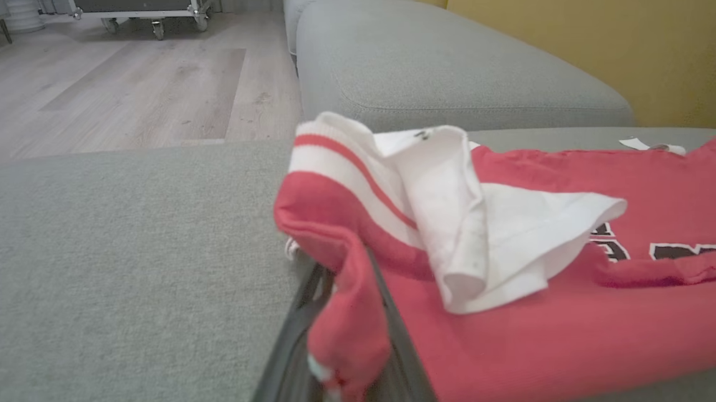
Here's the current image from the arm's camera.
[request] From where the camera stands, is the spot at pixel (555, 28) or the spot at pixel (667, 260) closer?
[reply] The spot at pixel (667, 260)
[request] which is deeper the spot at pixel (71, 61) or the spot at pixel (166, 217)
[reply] The spot at pixel (71, 61)
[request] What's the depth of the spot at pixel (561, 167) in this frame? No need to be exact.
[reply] 30 centimeters
